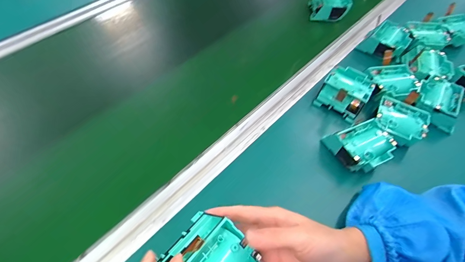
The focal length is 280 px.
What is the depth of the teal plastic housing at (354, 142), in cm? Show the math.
Endpoints: (321, 139), (397, 143)
Actual size ≈ 11.2 cm
Size in the image = sqrt((397 - 321)^2 + (143 - 139)^2) = 76 px
Distance from the camera = focal length * actual size / size in the image = 280 * 11.2 / 76 = 41.3 cm
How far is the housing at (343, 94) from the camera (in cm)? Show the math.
Endpoints: (367, 74), (345, 119)
Actual size ≈ 8.5 cm
Size in the image = sqrt((367 - 345)^2 + (119 - 74)^2) = 50 px
Distance from the camera = focal length * actual size / size in the image = 280 * 8.5 / 50 = 47.6 cm
